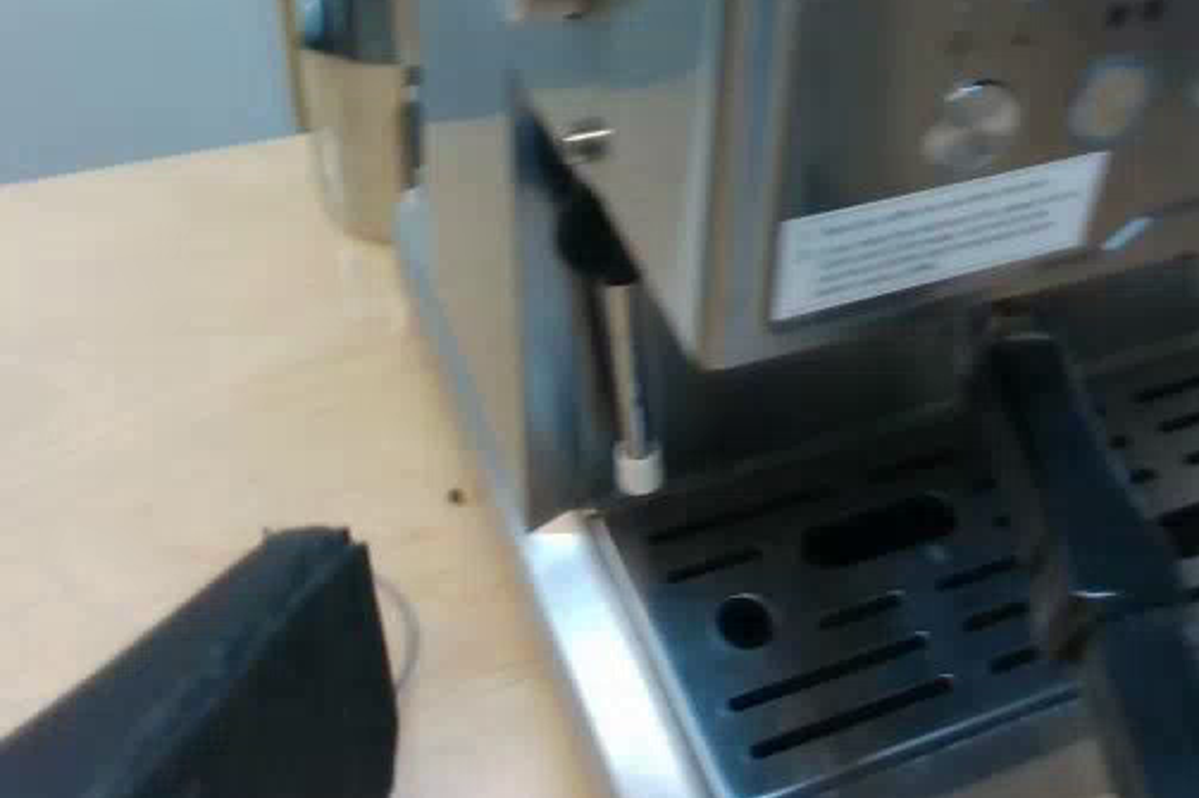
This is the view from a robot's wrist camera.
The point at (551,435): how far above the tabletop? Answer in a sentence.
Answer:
Its height is 87mm.
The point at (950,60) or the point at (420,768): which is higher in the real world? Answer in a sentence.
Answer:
It's the point at (950,60).
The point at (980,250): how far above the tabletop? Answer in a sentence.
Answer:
It's 241mm up.
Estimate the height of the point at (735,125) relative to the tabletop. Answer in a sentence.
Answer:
Its height is 280mm.
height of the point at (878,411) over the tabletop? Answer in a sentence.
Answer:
Its height is 64mm.
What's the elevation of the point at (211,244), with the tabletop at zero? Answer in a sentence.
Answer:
It's 0mm up.
